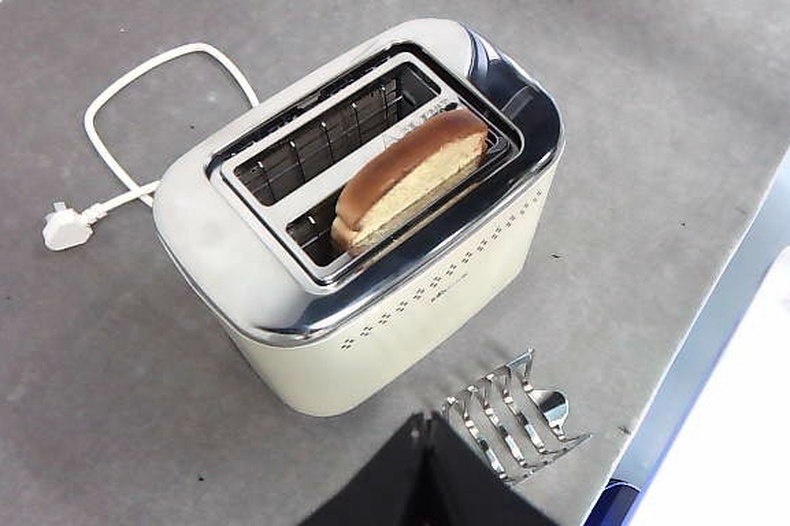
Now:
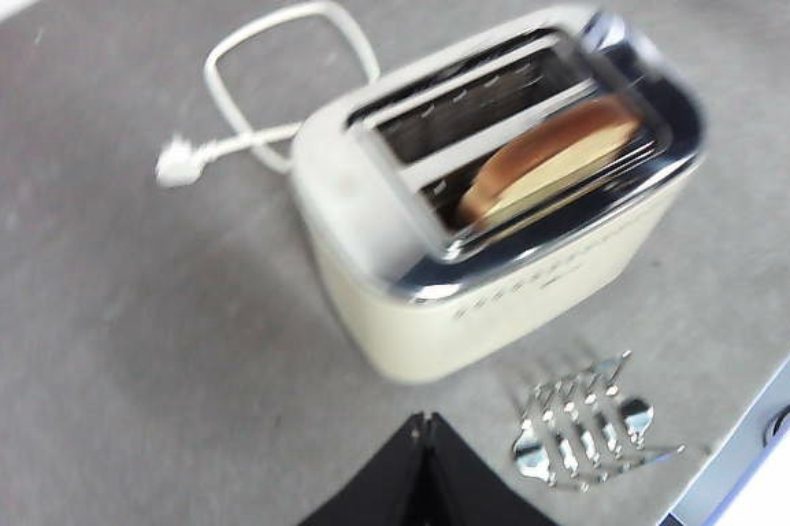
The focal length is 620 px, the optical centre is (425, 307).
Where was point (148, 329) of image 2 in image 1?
[54, 403]
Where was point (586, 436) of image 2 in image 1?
[509, 436]
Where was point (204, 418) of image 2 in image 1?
[123, 485]
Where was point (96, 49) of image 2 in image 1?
out of view
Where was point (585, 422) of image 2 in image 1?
[506, 423]
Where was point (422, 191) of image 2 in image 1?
[291, 226]
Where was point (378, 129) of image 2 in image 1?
[239, 171]
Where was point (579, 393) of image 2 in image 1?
[497, 395]
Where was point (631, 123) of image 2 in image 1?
[484, 131]
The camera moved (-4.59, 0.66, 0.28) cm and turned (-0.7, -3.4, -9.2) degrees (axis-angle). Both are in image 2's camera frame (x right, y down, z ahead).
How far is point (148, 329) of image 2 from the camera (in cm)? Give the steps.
In image 1: (54, 403)
Lens distortion: small
Corrected for the turn = (54, 403) rotated by (0.7, 3.4, 9.2) degrees = (93, 337)
Shift in x = 93 - 148 = -55 px
Pixels from centre = 93 - 425 = -332 px
Depth = (focal length × move right - pixels from centre × move ahead) / shift = (620 × (-4.59) - (-332) × 0.28) / (-55) = (-2845.8 - (-92.96)) / (-55) = -2752.84 / (-55) = 50.1 cm
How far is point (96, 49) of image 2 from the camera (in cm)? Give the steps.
In image 1: out of view, so can't triangulate
Depth ≈ 61.5 cm
